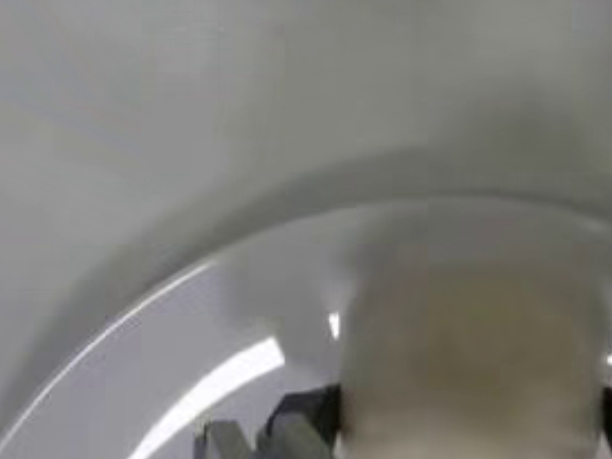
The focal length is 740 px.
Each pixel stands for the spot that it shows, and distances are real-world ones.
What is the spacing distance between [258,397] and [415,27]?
0.135 m

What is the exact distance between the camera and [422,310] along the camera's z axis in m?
0.216

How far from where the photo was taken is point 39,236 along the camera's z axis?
26.4 cm

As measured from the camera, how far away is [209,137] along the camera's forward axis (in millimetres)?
259

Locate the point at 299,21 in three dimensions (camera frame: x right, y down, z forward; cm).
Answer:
(-0.1, -7.2, 25.9)

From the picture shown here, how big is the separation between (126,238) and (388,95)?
10.1 cm

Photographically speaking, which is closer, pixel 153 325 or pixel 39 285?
pixel 153 325

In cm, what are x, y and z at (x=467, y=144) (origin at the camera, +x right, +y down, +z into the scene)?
(5.6, -2.9, 24.7)

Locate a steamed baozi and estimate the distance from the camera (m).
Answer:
(462, 350), 0.210 m

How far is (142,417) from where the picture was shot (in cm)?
23.7

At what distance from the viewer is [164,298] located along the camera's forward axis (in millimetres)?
230

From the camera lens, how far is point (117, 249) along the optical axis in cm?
26.0

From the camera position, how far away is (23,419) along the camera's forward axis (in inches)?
9.17

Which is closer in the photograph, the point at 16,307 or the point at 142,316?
the point at 142,316

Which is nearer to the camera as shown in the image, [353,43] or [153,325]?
[153,325]

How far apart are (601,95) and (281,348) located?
13.8cm

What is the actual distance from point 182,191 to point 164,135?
0.020 meters

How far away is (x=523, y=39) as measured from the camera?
0.247 m
